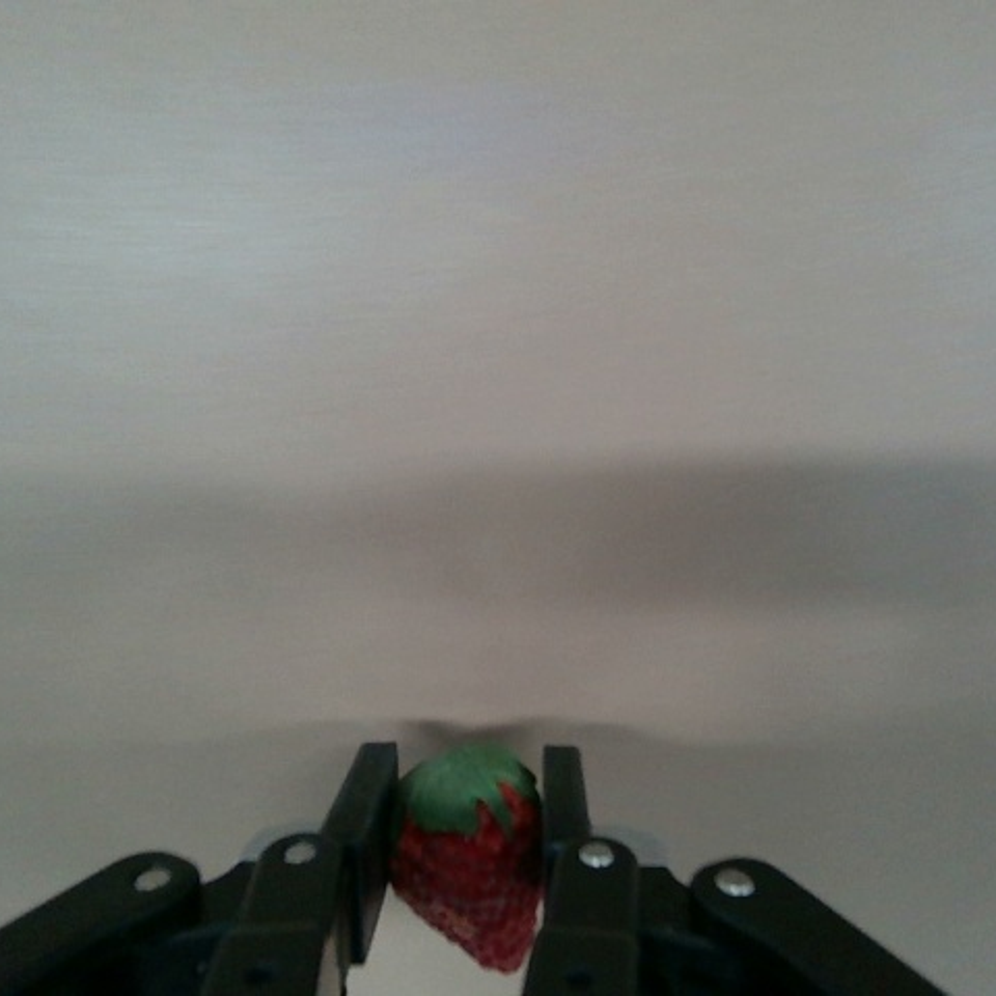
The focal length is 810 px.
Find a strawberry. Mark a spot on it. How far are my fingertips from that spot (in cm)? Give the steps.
Where the fingertips would meet: at (473, 793), depth ≈ 16.4 cm
Strawberry: at (467, 862), depth ≈ 14.0 cm
Forward = object depth - fingertip depth = 14.0 - 16.4 = -2.4 cm
Right of the fingertips ≈ 0.1 cm
Down from the fingertips ≈ 0.3 cm
Distance = √(forward² + right² + down²) = √((-2.4)² + 0.1² + 0.3²) = 2.4 cm
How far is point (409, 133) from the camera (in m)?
0.154
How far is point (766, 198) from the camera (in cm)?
15.4
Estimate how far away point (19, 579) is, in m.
0.171
